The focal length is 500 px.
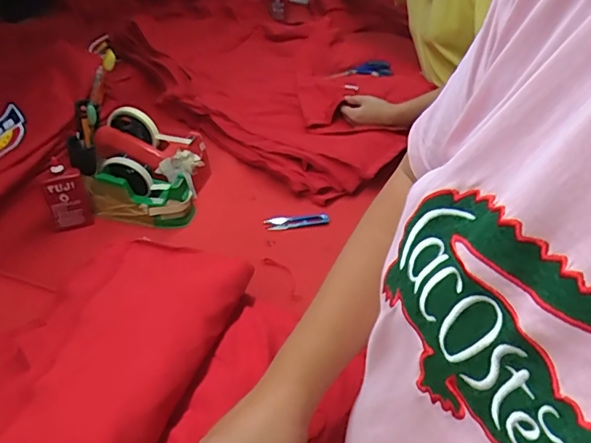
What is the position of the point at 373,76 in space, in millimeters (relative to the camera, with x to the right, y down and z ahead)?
(178, -333, 1148)

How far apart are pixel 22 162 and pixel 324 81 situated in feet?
2.111

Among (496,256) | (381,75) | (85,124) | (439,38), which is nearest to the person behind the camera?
(496,256)

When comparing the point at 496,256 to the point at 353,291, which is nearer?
the point at 496,256

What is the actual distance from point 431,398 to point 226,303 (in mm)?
348

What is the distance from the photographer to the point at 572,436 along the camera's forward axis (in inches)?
7.54

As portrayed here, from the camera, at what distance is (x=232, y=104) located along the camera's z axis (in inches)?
40.39

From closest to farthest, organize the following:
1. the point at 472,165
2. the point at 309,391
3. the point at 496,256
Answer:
the point at 496,256, the point at 472,165, the point at 309,391

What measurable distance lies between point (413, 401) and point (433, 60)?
93.2 cm

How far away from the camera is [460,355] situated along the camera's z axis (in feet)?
0.783

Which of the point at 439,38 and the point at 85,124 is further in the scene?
the point at 439,38

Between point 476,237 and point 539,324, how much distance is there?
4.8 cm

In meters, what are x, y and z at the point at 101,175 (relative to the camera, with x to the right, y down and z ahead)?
(-0.298, -0.070, 0.770)

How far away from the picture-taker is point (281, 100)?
1064mm

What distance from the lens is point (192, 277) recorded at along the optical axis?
1.948ft

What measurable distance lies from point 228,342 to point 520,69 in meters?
0.418

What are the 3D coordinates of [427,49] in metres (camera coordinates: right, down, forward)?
(0.286, -0.372, 1.084)

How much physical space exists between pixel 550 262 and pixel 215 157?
2.537ft

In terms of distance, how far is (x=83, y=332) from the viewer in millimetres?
530

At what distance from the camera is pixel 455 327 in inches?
9.56

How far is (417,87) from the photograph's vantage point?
1.170m

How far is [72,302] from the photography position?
0.582m

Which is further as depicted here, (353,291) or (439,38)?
(439,38)
